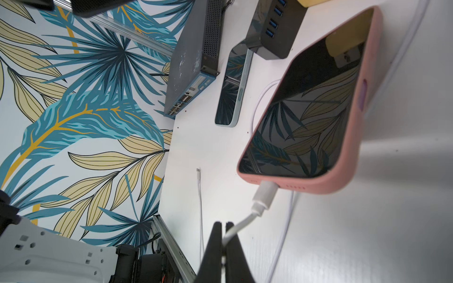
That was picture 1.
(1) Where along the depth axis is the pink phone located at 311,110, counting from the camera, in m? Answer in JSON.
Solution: {"estimate_m": 0.094}
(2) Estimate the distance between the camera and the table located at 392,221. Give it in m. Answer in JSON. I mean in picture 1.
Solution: {"estimate_m": 0.097}
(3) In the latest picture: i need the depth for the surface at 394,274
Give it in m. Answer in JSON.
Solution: {"estimate_m": 0.092}
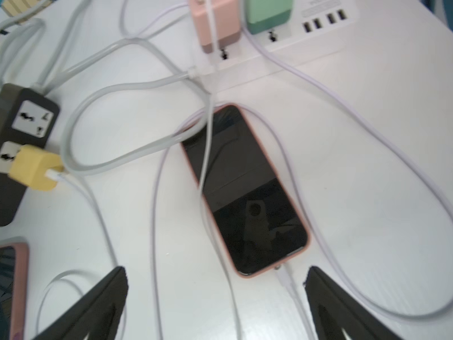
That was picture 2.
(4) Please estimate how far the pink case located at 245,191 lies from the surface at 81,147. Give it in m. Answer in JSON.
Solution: {"estimate_m": 0.213}
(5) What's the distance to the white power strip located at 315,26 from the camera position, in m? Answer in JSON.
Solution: {"estimate_m": 0.191}
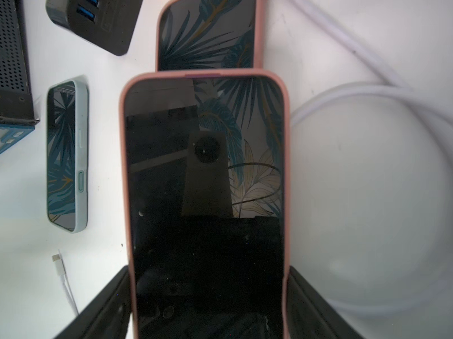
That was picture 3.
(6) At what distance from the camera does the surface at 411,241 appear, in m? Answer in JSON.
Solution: {"estimate_m": 0.087}
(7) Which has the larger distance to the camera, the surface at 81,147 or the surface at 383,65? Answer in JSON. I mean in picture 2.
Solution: {"estimate": "surface at 81,147"}
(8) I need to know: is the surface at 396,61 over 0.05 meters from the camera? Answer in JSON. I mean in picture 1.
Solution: {"estimate": true}
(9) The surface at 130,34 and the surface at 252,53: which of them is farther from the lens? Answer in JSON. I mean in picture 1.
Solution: {"estimate": "surface at 130,34"}
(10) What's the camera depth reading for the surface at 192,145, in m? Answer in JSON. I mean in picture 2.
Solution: {"estimate_m": 0.199}
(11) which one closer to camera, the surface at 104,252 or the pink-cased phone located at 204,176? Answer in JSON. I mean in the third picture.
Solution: {"estimate": "pink-cased phone located at 204,176"}
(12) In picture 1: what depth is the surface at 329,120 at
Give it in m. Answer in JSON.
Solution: {"estimate_m": 0.079}
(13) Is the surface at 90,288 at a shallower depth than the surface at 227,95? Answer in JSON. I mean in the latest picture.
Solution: {"estimate": false}
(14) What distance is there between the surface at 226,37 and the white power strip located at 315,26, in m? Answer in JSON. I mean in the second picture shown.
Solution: {"estimate_m": 0.089}
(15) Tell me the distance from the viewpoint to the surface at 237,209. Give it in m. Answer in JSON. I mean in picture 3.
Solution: {"estimate_m": 0.085}
